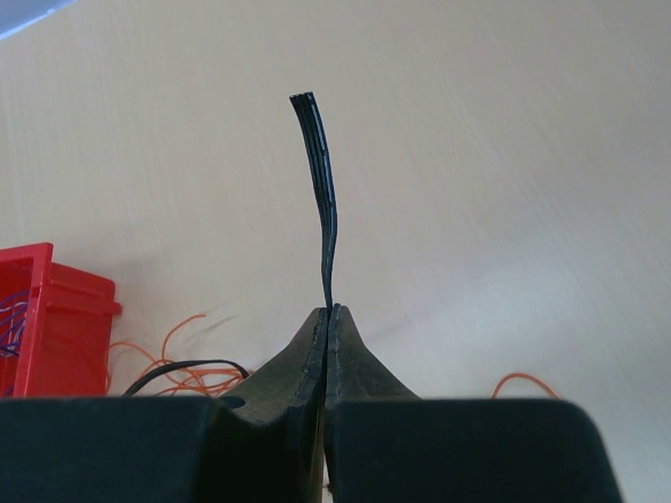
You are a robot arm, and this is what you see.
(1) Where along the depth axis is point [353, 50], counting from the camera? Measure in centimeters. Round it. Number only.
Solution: 39
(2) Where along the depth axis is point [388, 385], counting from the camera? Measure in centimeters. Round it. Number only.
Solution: 8
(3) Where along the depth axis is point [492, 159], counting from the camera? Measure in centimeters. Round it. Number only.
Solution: 33
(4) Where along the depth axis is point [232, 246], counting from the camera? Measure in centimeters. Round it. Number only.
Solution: 36
